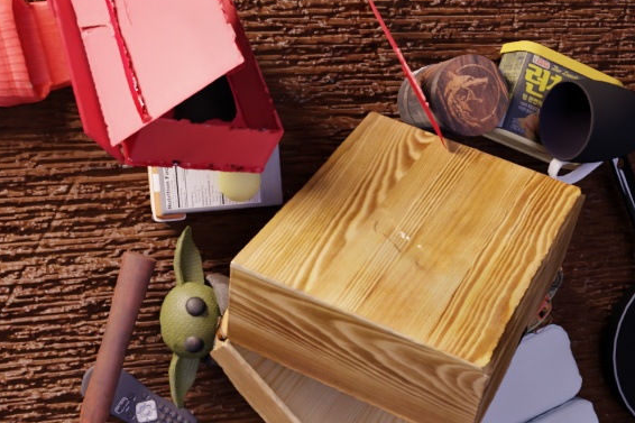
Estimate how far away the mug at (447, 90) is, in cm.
106.7
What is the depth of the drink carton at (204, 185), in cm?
101.8
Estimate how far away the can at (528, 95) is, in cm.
112.2
